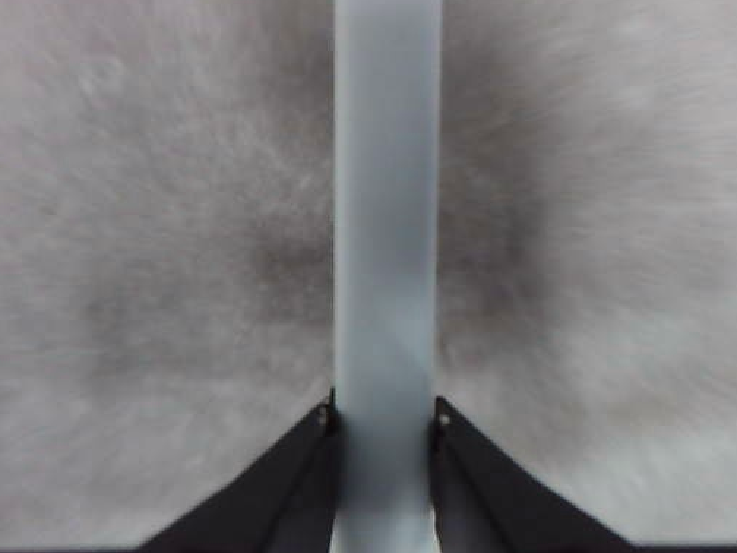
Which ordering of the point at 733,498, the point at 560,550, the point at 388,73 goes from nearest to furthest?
the point at 560,550
the point at 388,73
the point at 733,498

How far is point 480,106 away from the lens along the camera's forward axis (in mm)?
208

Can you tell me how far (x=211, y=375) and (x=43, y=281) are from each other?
0.060 metres

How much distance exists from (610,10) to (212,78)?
0.129 m

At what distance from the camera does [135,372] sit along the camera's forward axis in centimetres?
19.9

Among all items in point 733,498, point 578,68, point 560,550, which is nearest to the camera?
point 560,550

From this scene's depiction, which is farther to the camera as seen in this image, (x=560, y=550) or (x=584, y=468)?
(x=584, y=468)

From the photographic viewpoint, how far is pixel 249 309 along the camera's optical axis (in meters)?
0.201

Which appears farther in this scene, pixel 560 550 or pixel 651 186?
pixel 651 186

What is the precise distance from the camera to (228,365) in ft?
0.649

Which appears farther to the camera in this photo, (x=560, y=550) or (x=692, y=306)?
(x=692, y=306)

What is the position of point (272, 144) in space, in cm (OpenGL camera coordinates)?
(-3.0, 4.1, -20.9)

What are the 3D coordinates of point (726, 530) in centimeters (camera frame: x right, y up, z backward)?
(10.0, -7.1, -18.3)

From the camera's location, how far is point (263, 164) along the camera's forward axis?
0.208 meters

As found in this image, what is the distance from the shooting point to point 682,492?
0.607 ft

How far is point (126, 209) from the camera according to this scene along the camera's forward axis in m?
0.208

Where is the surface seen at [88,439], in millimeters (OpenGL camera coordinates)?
(-82, -48, -196)

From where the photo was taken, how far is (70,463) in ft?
0.640

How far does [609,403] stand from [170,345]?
0.426 feet

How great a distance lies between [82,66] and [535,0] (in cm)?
14.7

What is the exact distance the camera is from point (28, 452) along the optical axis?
196 millimetres

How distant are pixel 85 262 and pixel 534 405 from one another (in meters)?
0.141

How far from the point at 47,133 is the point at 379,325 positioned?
0.153 m
